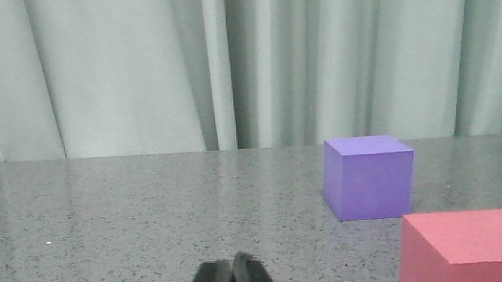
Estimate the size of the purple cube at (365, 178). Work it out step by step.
Actual size ≈ 7.7 cm
Opposite edges: (324, 178), (411, 178)
Size in the image = 411 - 324 = 87 px
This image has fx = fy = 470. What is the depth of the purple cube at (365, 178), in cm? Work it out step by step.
Distance from the camera = focal length · actual size / size in the image = 470 · 7.7 / 87 = 41.6 cm
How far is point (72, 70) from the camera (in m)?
0.625
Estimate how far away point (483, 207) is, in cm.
41.8
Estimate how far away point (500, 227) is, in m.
0.246
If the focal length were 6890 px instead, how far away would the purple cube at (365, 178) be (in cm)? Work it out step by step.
Distance from the camera = focal length · actual size / size in the image = 6890 · 7.7 / 87 = 609.8 cm
